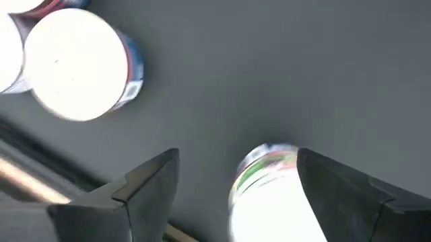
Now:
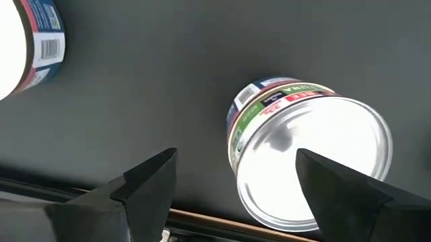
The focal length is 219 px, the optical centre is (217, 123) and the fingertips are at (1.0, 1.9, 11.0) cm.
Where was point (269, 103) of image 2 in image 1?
[271, 162]
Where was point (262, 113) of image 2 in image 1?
[265, 168]
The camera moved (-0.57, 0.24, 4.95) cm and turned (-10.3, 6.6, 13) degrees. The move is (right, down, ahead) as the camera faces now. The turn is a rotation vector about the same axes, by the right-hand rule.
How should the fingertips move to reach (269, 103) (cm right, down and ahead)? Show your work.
In image 1: (271, 162)
Lens distortion: small
Corrected for the turn = (271, 162) rotated by (10.3, -6.6, -13) degrees = (247, 112)
Parallax in x = 247 - 269 = -22 px
Pixels from centre = 247 - 217 = 30 px
Depth = (focal length * move right - pixels from centre * move ahead) / parallax = (219 * (-0.57) - 30 * 4.95) / (-22) = (-124.83 - 148.5) / (-22) = -273.33 / (-22) = 12.4 cm
Right of the camera = (x - centre x) * depth / focal length = (269 - 217) * 12.4 / 219 = 2.9 cm
Down from the camera = (y - centre y) * depth / focal length = (103 - 123) * 12.4 / 219 = -1.1 cm
Offset = (right, down, depth) - fingertips = (2.9, -1.1, 12.4) - (1.0, 1.9, 11.0) = (1.9, -3.0, 1.4) cm
Would the fingertips close on that exact spot? no
